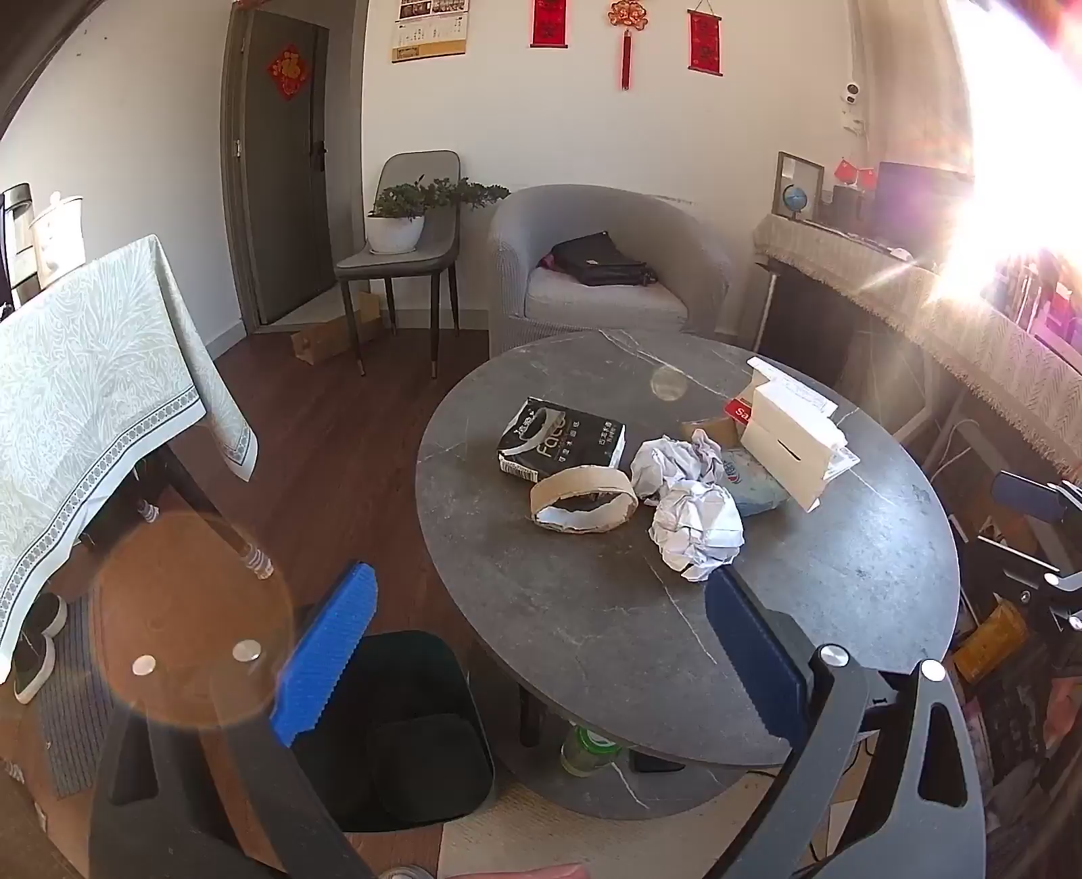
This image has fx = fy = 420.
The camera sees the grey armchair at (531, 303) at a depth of 110.8 cm.
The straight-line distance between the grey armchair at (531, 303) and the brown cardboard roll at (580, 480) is 97.9 cm.
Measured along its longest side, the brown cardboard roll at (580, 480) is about 5.9 cm.
